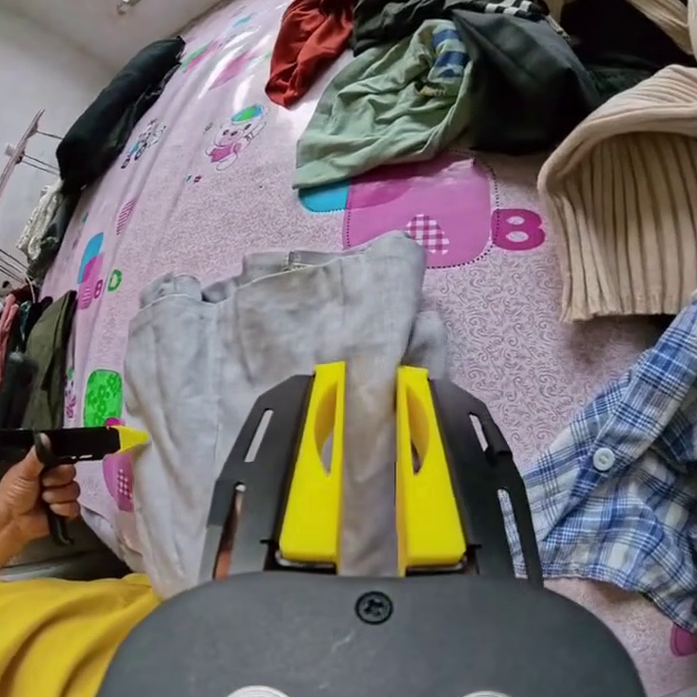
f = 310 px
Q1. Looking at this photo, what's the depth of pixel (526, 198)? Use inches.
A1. 7.6 inches

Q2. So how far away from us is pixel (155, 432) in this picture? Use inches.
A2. 9.3 inches

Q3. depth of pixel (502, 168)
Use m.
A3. 0.205 meters

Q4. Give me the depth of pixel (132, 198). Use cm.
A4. 47.5 centimeters

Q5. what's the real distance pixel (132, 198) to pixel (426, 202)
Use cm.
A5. 55.7 centimeters

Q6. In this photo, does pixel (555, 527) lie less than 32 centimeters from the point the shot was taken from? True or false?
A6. true

